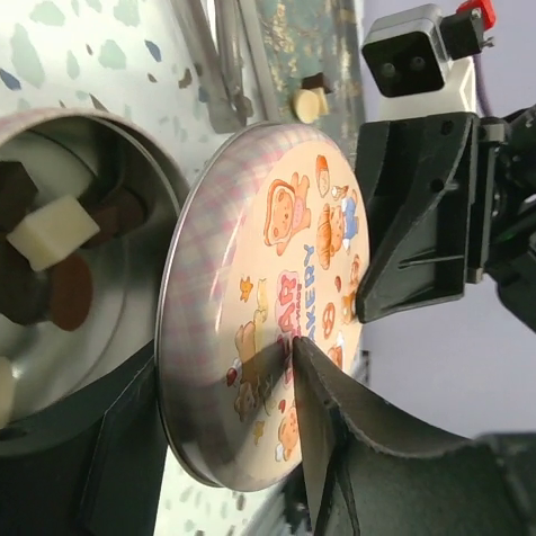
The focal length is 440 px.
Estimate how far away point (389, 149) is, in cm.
25.0
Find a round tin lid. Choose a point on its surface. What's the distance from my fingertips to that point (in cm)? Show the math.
Where the fingertips would meet: pixel (234, 342), depth ≈ 14.8 cm
Round tin lid: pixel (267, 262), depth ≈ 12.9 cm
Forward = object depth - fingertip depth = 12.9 - 14.8 = -1.9 cm
Right of the fingertips ≈ 1.1 cm
Down from the fingertips ≈ -2.6 cm
Distance = √(forward² + right² + down²) = √((-1.9)² + 1.1² + (-2.6)²) = 3.4 cm
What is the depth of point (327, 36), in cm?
53.8
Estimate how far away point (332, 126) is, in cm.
57.9
